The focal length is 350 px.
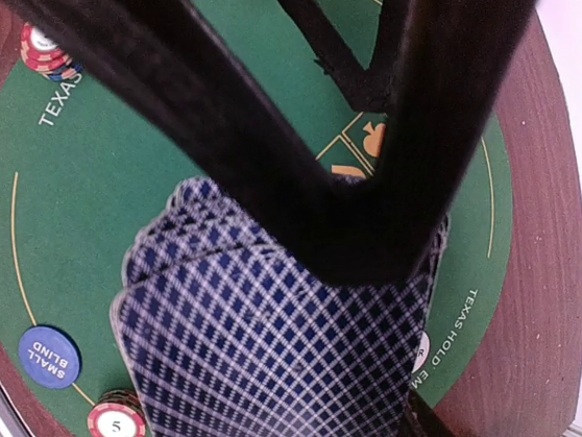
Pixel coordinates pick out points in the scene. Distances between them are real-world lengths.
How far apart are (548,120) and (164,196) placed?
1.484 feet

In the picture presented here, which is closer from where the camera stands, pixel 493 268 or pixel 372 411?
pixel 372 411

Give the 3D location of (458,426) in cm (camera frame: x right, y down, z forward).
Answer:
(19.4, 24.6, 33.5)

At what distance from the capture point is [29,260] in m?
0.192

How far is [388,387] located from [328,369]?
0.66 inches

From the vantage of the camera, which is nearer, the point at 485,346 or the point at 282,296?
the point at 282,296

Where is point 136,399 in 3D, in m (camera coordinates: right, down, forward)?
(-0.109, 0.127, 0.210)

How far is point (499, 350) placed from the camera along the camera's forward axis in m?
0.347

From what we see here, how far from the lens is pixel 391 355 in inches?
2.68

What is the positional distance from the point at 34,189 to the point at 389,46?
0.733 ft

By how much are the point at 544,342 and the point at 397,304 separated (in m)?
0.489

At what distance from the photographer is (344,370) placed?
6.6 cm

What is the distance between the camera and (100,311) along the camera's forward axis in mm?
211

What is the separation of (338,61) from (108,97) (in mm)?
166

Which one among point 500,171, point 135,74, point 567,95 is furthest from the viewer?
point 567,95

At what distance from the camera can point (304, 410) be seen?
66 millimetres

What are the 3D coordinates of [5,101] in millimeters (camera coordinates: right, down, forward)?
(-197, -78, 179)

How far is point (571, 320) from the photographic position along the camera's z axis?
0.412 metres

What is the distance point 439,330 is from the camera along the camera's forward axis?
30.6cm

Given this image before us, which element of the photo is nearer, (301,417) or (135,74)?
(135,74)

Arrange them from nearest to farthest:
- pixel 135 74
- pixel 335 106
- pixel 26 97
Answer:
1. pixel 135 74
2. pixel 26 97
3. pixel 335 106

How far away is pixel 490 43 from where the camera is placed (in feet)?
0.086

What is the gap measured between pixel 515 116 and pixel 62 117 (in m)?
0.435
